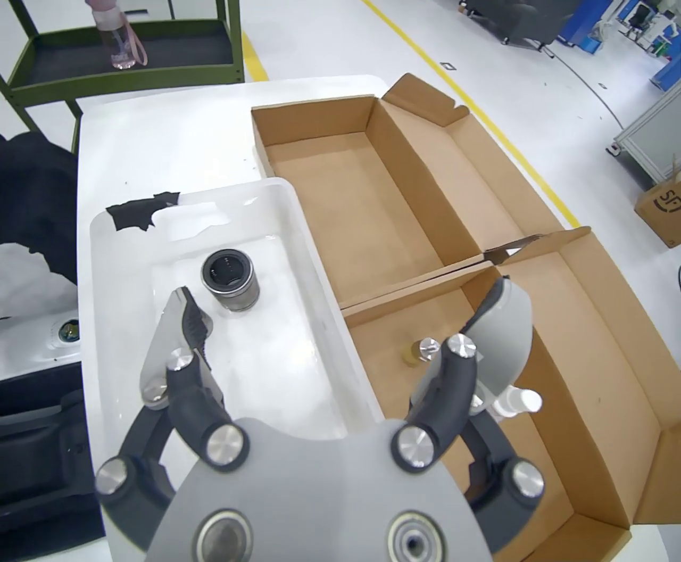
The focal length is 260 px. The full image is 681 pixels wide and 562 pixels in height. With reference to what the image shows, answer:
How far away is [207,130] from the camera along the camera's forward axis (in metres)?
0.42

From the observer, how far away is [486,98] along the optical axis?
1718mm

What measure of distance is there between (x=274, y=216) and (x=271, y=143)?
17.9 centimetres

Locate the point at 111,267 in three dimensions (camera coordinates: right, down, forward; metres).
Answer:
(-0.220, -0.002, 0.246)

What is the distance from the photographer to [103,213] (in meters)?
0.23

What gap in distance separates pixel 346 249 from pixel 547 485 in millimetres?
381

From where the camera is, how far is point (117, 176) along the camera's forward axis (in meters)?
0.36

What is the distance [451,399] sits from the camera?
0.07 m

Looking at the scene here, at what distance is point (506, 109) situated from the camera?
1.70 meters

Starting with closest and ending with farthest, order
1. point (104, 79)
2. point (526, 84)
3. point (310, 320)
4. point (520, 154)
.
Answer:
point (310, 320), point (104, 79), point (520, 154), point (526, 84)

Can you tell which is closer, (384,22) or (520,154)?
(520,154)

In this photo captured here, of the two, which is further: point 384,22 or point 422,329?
point 384,22

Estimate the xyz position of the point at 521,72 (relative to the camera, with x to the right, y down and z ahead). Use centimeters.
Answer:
(164.7, -171.4, 203.7)

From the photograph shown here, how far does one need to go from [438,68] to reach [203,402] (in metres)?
2.43

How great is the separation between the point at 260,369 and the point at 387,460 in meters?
0.26

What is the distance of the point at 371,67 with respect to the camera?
1642mm

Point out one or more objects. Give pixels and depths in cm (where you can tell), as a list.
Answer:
- bearing (229, 279)
- pink bottle (119, 40): 66.4 cm
- brass fitting (412, 355): 29.6 cm

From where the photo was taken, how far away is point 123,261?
269mm
